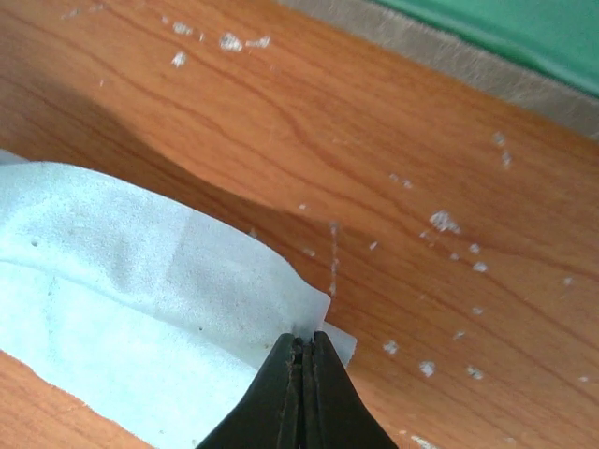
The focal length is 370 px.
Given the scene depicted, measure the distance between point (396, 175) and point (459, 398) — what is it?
69 mm

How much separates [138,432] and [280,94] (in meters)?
0.12

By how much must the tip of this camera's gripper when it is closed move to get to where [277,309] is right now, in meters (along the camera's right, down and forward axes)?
(-0.007, -0.009, 0.003)

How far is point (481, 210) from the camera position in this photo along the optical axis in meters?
0.10

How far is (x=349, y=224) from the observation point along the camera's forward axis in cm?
10.8

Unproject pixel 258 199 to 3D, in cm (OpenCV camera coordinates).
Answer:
(-1.2, -0.7, 11.1)

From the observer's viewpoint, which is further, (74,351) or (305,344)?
(74,351)

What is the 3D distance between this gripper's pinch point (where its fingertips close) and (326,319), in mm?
17

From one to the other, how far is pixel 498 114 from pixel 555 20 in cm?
2.8

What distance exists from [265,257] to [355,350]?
4.0 cm

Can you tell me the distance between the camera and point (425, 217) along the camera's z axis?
10.6cm

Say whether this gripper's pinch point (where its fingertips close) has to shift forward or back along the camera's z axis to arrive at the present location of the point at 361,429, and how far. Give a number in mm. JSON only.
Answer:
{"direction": "back", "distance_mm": 42}

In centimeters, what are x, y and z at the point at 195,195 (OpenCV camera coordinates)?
(-3.2, -0.9, 11.3)

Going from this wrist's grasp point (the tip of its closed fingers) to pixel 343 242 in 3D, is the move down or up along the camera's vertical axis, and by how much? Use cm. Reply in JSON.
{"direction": "up", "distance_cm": 2.7}

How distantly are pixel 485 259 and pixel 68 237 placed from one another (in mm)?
122

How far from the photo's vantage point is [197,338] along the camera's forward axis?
0.11 metres

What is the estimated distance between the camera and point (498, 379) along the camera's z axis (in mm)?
106

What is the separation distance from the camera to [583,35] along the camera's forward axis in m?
0.10

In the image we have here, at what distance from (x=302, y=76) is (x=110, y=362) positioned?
0.11 metres

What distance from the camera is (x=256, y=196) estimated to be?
4.36 inches

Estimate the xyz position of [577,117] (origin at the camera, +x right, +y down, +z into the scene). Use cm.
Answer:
(7.0, -2.6, 9.1)

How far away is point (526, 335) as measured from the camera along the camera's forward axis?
0.10m

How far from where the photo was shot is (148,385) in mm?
116
